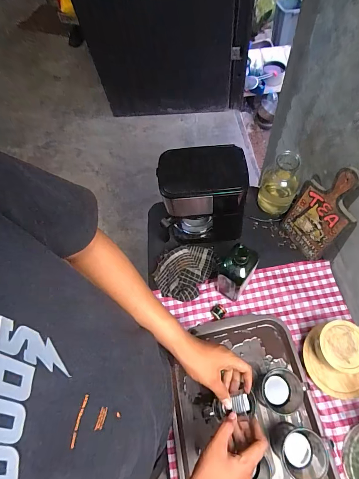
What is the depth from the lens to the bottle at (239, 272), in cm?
66.9
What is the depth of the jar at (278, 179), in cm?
80.8
